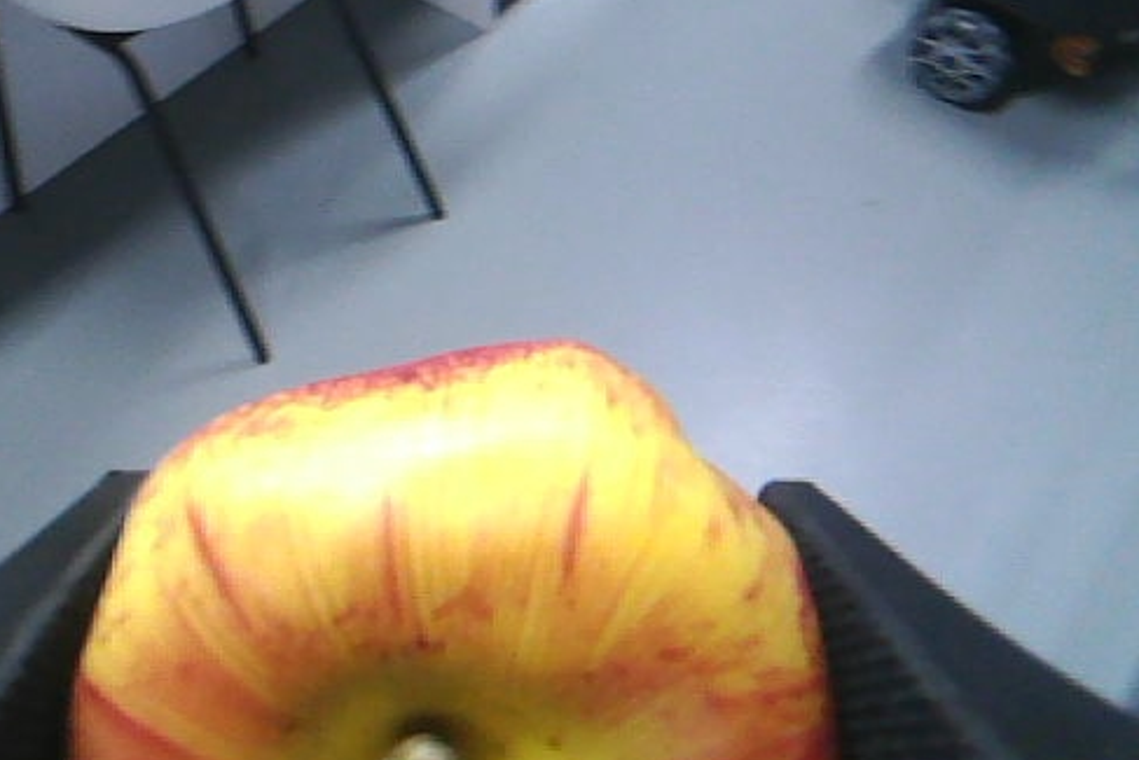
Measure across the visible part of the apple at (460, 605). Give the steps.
Real span ≈ 5.9 cm
Edge pixels: (99, 605), (810, 605)
Span in the image = 810 - 99 = 711 px
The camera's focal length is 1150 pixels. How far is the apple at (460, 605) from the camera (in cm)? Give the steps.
Depth = focal length * real span / span in the image = 1150 * 5.9 / 711 = 9.5 cm
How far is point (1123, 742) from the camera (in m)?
0.073
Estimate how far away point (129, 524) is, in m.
0.100
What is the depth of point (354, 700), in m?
0.091
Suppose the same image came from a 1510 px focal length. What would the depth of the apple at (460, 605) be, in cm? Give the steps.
Depth = focal length * real span / span in the image = 1510 * 5.9 / 711 = 12.5 cm
